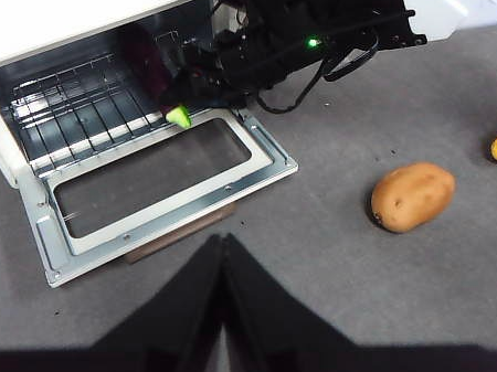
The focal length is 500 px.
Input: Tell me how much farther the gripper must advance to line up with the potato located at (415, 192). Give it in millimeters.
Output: About 366 mm.
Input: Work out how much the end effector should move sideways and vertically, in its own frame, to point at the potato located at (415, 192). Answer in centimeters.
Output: Right 19.9 cm; down 15.2 cm.
